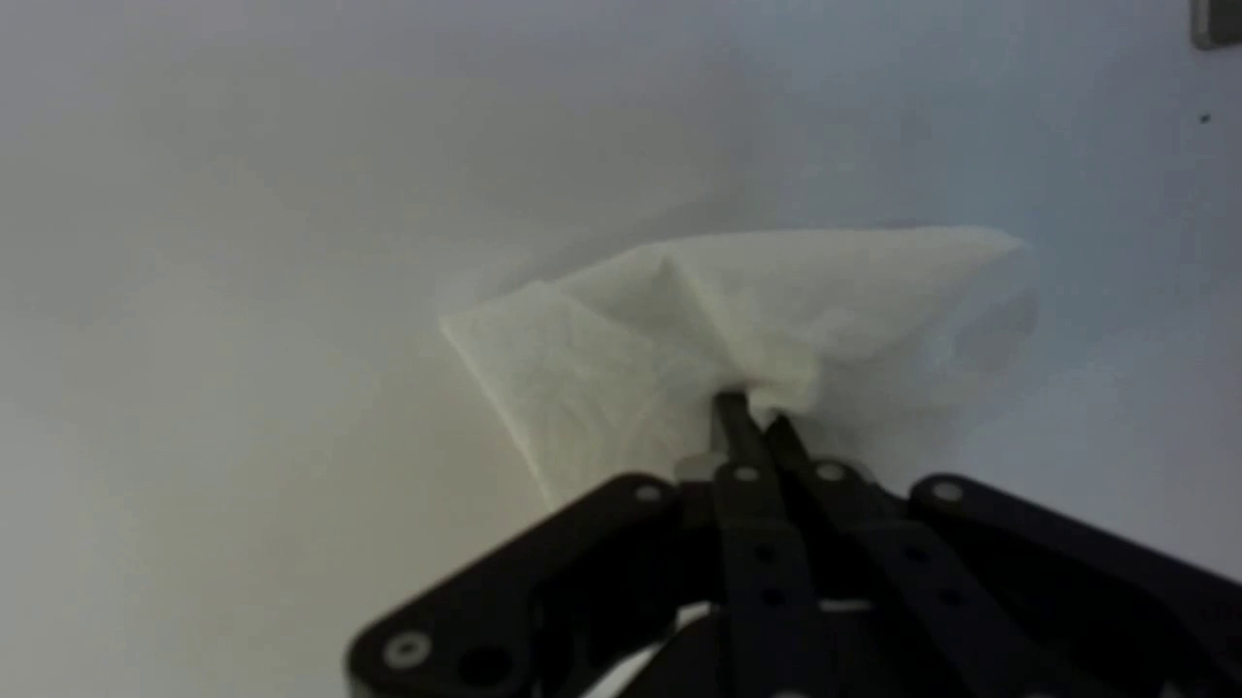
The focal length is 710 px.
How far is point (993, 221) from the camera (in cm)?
18.0
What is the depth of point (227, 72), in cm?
16.8
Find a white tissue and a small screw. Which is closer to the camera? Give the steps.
White tissue: pixel (865, 323), depth ≈ 16.7 cm
Small screw: pixel (408, 650), depth ≈ 8.4 cm
Compare the depths: 8.4 < 16.7
Closer: small screw
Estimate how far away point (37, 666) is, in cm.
19.8
